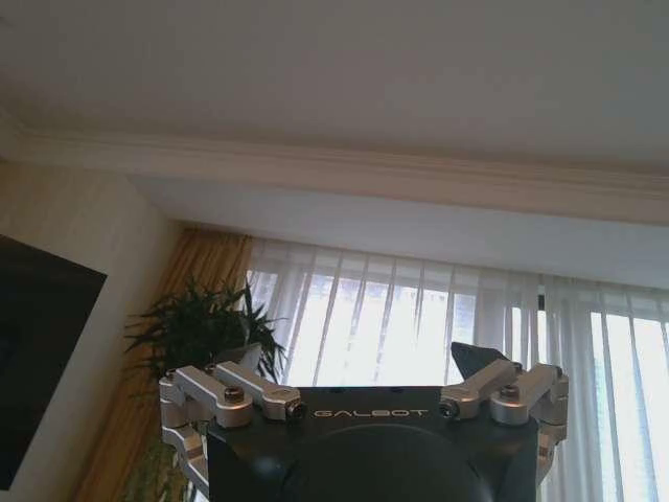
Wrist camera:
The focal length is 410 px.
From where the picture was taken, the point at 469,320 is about 2.604 meters away.
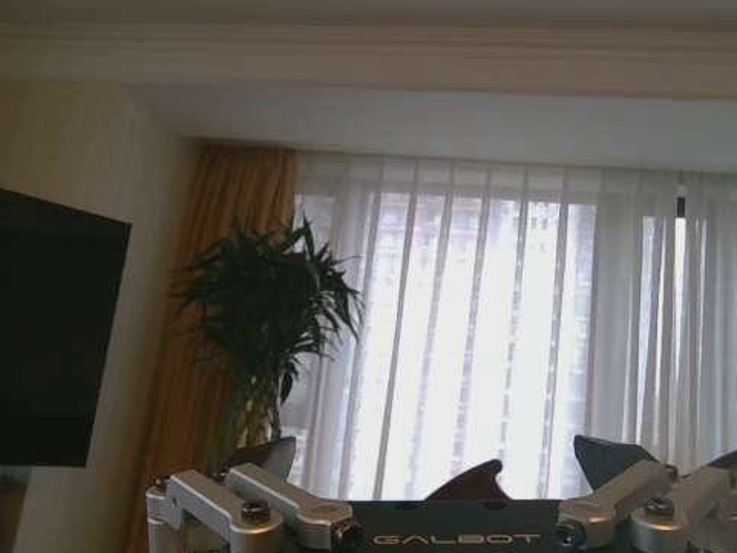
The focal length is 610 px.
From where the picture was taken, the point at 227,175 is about 3.220 meters away.
